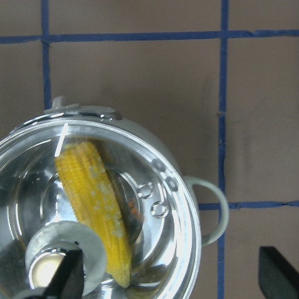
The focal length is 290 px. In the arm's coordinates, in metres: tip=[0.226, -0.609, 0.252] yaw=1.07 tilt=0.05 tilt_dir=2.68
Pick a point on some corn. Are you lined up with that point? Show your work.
Corn: at (93, 200)
Spot straight below the gripper: (158, 188)
Offset right in the picture ≈ -0.072 m
Offset up in the picture ≈ -0.003 m
Picture right, in the arm's axes = (cos(yaw), sin(yaw)) = (cos(1.07), sin(1.07)) = (0.480, 0.877)
Picture up, in the arm's axes = (-sin(yaw), cos(yaw)) = (-0.877, 0.480)
Move = offset right × picture right + offset up × picture up = -0.072 × (0.480, 0.877) + (-0.003) × (-0.877, 0.480) = (-0.032, -0.065) m
Goal = tip + move = (0.226, -0.609) + (-0.032, -0.065) = (0.194, -0.674) m
Distance to move = √((-0.032)² + (-0.065)²) = 0.072 m
Lined up (within 0.02 m)? 0.072 ≥ 0.02, so no
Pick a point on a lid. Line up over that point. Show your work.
Lid: at (9, 212)
Spot straight below the gripper: (158, 188)
Offset right in the picture ≈ -0.174 m
Offset up in the picture ≈ -0.020 m
Picture right, in the arm's axes = (cos(yaw), sin(yaw)) = (cos(1.07), sin(1.07)) = (0.480, 0.877)
Picture up, in the arm's axes = (-sin(yaw), cos(yaw)) = (-0.877, 0.480)
Move = offset right × picture right + offset up × picture up = -0.174 × (0.480, 0.877) + (-0.020) × (-0.877, 0.480) = (-0.066, -0.162) m
Goal = tip + move = (0.226, -0.609) + (-0.066, -0.162) = (0.160, -0.771) m
Distance to move = √((-0.066)² + (-0.162)²) = 0.175 m
Lined up before moving (within 0.02 m)? 0.175 ≥ 0.02, so no
